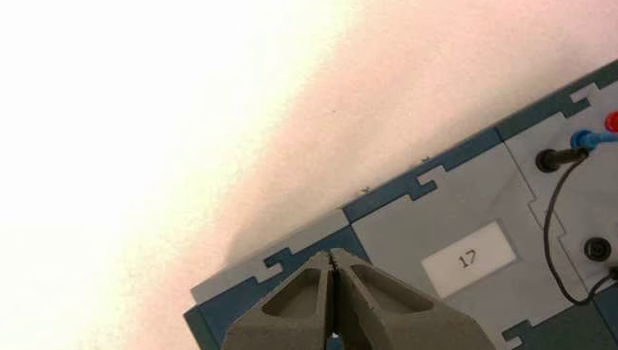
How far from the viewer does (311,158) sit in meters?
0.33

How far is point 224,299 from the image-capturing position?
23.1 cm

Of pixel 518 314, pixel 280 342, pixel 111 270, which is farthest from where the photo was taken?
pixel 111 270

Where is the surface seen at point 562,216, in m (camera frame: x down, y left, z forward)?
(0.024, -0.143, 0.232)

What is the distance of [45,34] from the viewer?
0.34 metres

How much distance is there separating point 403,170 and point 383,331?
25.3cm

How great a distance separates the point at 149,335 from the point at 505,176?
11.02 inches

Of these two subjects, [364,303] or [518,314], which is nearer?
[364,303]

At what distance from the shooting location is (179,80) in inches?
13.05

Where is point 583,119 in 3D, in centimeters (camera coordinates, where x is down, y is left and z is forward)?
(-3.1, -15.5, 23.7)

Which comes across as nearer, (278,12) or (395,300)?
(395,300)

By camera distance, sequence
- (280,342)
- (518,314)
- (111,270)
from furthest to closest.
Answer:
(111,270) → (518,314) → (280,342)

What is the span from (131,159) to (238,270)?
0.15m

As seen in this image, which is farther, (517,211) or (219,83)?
(219,83)

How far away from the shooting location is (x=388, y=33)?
1.090 ft

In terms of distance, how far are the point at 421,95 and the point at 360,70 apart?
0.05 m

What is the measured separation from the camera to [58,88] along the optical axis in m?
0.33

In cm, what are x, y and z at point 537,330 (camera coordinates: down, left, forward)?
(8.7, -12.8, 22.7)

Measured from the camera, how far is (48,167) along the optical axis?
32.8 cm

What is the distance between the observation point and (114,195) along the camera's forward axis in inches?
12.79

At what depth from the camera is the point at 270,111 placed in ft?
1.08

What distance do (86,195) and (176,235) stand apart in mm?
80

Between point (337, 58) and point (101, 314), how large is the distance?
0.28 meters
